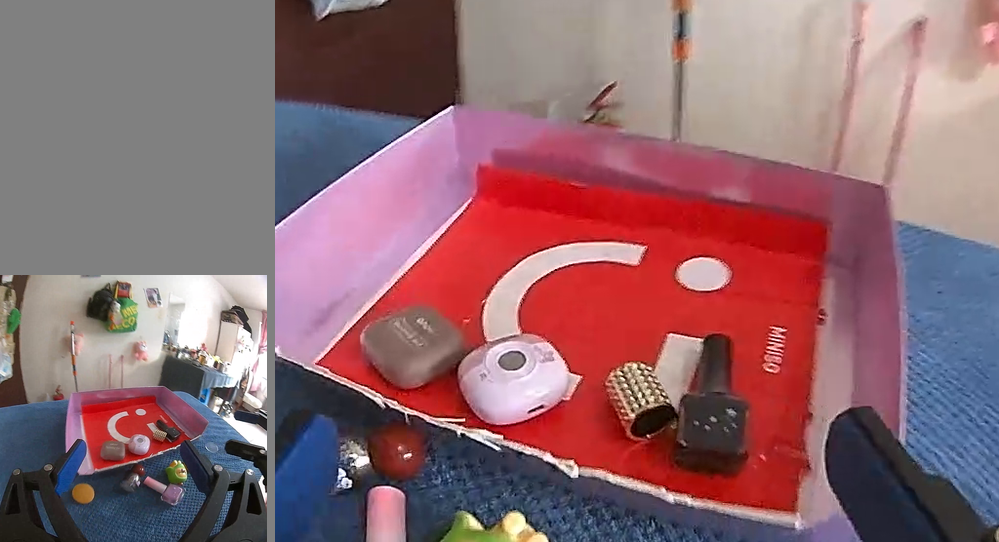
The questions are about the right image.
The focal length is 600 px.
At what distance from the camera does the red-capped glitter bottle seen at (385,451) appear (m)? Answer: roughly 0.246 m
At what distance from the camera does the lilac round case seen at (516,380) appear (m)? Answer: roughly 0.275 m
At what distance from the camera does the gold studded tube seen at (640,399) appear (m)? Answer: roughly 0.269 m
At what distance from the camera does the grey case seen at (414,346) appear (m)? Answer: roughly 0.296 m
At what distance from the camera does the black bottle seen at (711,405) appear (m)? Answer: roughly 0.267 m
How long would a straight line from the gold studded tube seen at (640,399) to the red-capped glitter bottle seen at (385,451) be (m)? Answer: roughly 0.119 m
